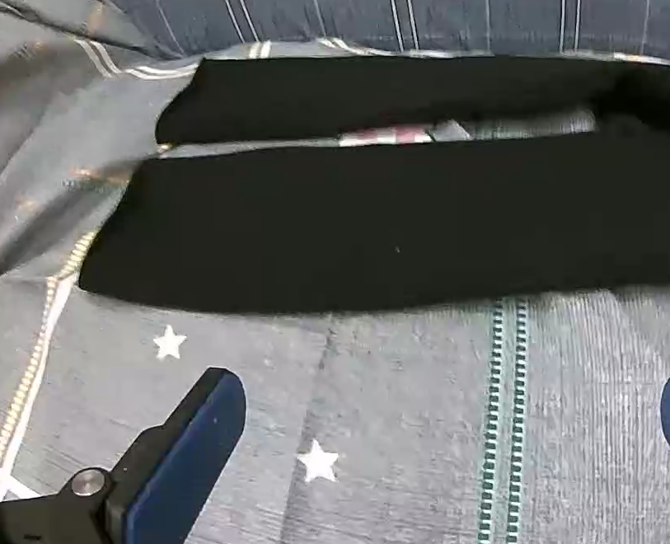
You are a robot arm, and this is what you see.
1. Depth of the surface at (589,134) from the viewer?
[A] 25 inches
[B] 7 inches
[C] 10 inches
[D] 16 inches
C
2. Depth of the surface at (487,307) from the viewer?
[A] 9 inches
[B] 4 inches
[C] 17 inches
A
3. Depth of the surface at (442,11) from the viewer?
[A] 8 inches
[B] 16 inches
B
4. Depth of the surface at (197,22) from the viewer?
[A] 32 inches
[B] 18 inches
B
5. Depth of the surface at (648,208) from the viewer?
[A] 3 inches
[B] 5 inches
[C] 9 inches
C
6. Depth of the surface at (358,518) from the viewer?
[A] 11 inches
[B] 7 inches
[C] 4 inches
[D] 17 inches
B
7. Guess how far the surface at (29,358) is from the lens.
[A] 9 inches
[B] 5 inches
A
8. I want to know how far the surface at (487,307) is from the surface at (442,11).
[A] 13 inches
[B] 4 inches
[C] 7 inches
A
